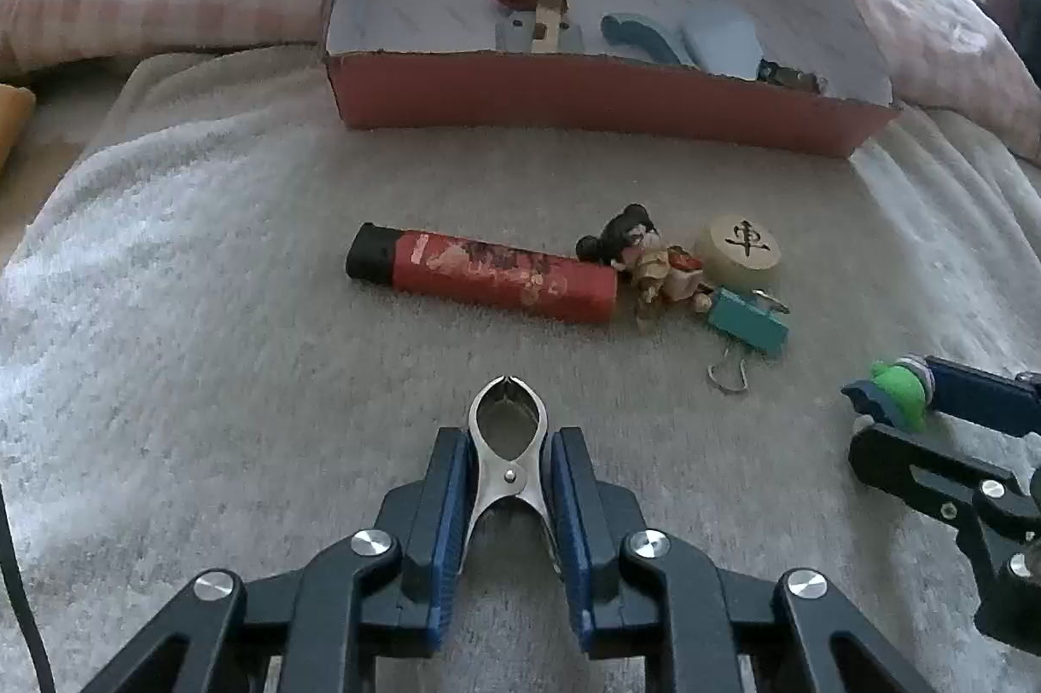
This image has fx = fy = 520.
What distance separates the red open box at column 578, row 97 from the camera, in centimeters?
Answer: Approx. 20.2 centimeters
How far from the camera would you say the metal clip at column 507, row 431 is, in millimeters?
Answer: Approx. 135 millimeters
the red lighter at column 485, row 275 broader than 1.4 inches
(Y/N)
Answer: N
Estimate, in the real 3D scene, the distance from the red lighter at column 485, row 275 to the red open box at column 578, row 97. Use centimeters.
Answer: Approx. 9.8 centimeters
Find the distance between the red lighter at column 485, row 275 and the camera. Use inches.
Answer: Approx. 6.0 inches
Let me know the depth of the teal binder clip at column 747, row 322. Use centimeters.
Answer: Approx. 15.4 centimeters
